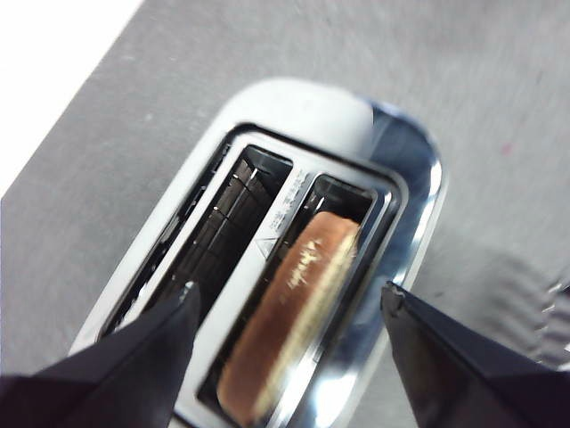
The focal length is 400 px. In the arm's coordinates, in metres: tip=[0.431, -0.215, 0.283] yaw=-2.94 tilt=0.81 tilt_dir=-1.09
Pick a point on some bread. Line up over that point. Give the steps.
Bread: at (294, 312)
Going straight down, the gripper lands at: (335, 329)
Gap right in the picture ≈ -0.011 m
Gap up in the picture ≈ 0.002 m
Picture right, in the arm's axes = (cos(yaw), sin(yaw)) = (cos(-2.94), sin(-2.94)) = (-0.980, -0.200)
Picture up, in the arm's axes = (-sin(yaw), cos(yaw)) = (0.200, -0.980)
Move = gap right × picture right + gap up × picture up = -0.011 × (-0.980, -0.200) + 0.002 × (0.200, -0.980) = (0.011, 0.000) m
New position = tip + move = (0.431, -0.215) + (0.011, 0.000) = (0.442, -0.215) m
Distance to move = √(0.011² + 0.000²) = 0.011 m
Lined up to begin with (within 0.02 m)? 0.011 < 0.02, so yes
